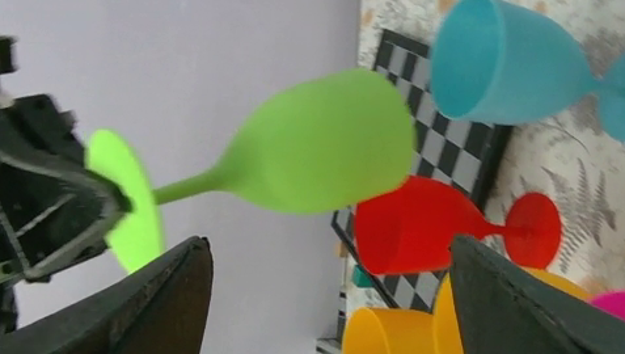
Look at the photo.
Measured in 3D, the distance from the spot at pixel [167, 197] to the spot at pixel [313, 39] is 30.5 inches.
Measured in 3D, the distance from the spot at pixel [299, 175] to the spot at pixel [440, 9] is 19.1 inches.
Measured in 3D, the distance from the spot at pixel [72, 341] to the spot at pixel [608, 140] is 18.4 inches.
In camera coordinates, the spot at pixel [72, 341] has a depth of 3.1 inches.
Checking the spot at pixel [440, 9] against the spot at pixel [313, 39], the farther from the camera turns out to be the spot at pixel [313, 39].
